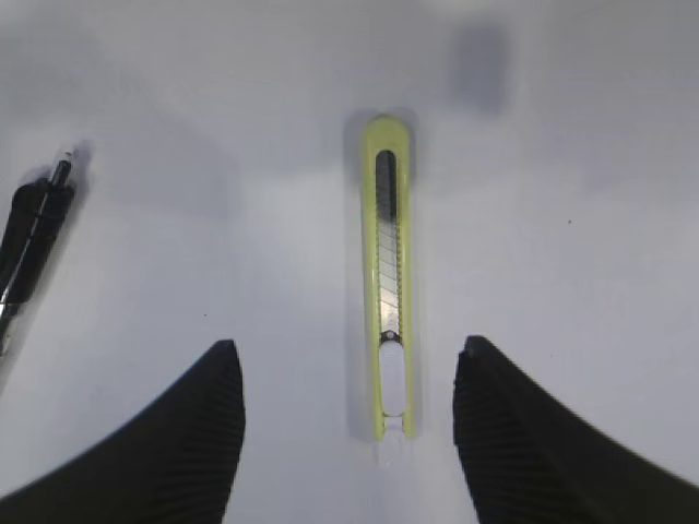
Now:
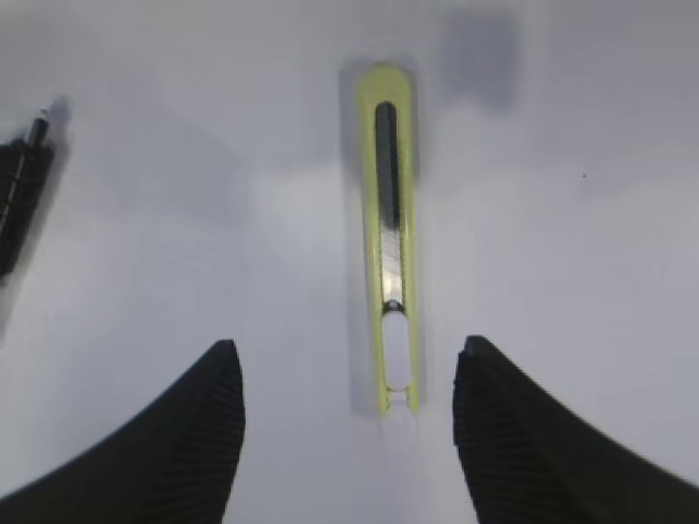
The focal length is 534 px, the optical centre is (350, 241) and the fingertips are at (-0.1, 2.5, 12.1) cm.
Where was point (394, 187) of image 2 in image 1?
[392, 226]
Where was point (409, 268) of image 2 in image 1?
[405, 299]
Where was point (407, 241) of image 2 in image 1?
[404, 274]
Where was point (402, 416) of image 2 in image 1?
[398, 441]
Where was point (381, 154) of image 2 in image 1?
[381, 195]
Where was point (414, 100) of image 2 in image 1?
[412, 148]
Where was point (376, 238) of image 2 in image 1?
[375, 273]
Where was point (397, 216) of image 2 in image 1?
[395, 253]
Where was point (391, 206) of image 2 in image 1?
[389, 244]
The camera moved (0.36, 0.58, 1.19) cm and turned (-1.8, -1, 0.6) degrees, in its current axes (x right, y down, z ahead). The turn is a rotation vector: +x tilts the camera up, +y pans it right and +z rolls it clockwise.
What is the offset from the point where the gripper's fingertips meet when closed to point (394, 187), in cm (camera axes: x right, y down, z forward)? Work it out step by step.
In image 1: (392, 226)
Lens distortion: small
Corrected for the turn = (392, 226) rotated by (1.8, 1, -0.6) degrees = (401, 209)
Shift in y = 209 − 187 = 22 px
Pixels from centre = 209 − 241 = -32 px
Depth = (focal length × move down − pixels from centre × move ahead) / shift = (534 × 0.58 − (-32) × 1.19) / 22 = (309.72 − (-38.08)) / 22 = 347.8 / 22 = 15.8 cm
Right of the camera = (x − centre x) × depth / focal length = (394 − 350) × 15.8 / 534 = 1.3 cm
Down from the camera = (y − centre y) × depth / focal length = (187 − 241) × 15.8 / 534 = -1.6 cm
From the fingertips = (right, down, depth) − fingertips = (1.3, -1.6, 15.8) − (-0.1, 2.5, 12.1) = (1.4, -4.1, 3.7) cm
If I closed now, would that point be between the fingertips? no
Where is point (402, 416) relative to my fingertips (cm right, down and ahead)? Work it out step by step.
In image 1: (398, 441)
Lens distortion: small
Corrected for the turn = (398, 441) rotated by (1.8, 1, -0.6) degrees = (409, 422)
Shift in x = 409 − 402 = 7 px, too small to triangulate
Depth ≈ 19.0 cm
Right of the camera = (x − centre x) × depth / focal length = (402 − 350) × 19.0 / 534 = 1.9 cm
Down from the camera = (y − centre y) × depth / focal length = (416 − 241) × 19.0 / 534 = 6.2 cm
From the fingertips = (right, down, depth) − fingertips = (1.9, 6.2, 19.0) − (-0.1, 2.5, 12.1) = (2.0, 3.7, 6.9) cm
If I closed now, would that point be between the fingertips? no
